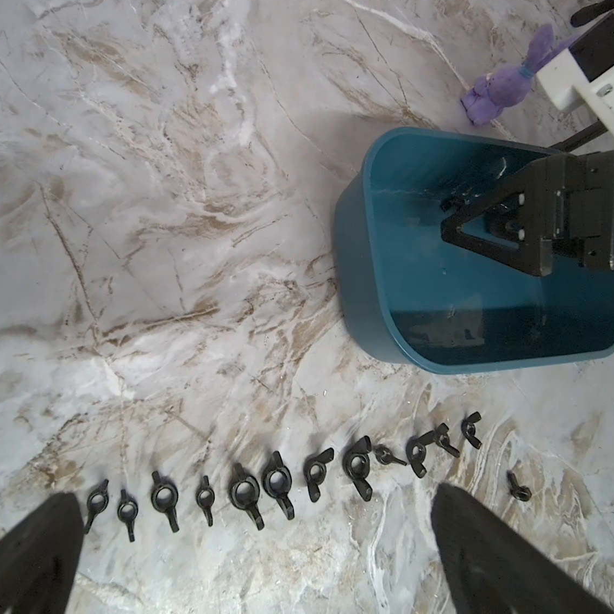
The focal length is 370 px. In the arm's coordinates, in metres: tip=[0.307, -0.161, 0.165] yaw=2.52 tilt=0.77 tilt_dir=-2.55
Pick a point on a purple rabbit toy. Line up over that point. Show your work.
Purple rabbit toy: pixel (501, 89)
Spot straight below the gripper: (180, 443)
Error right in the image: about 0.270 m
Error up in the image: about 0.284 m
Image right, in the arm's axes = (cos(yaw), sin(yaw)) = (cos(2.52), sin(2.52)) = (-0.813, 0.582)
Image up, in the arm's axes = (-sin(yaw), cos(yaw)) = (-0.582, -0.813)
Move = error right * image right + error up * image up = 0.270 * (-0.813, 0.582) + 0.284 * (-0.582, -0.813) = (-0.385, -0.074) m
Goal = tip + move = (0.307, -0.161) + (-0.385, -0.074) = (-0.078, -0.235) m
Distance to move = sqrt((-0.385)^2 + (-0.074)^2) = 0.392 m
Lined up already (within 0.02 m)? 0.392 >= 0.02, so no
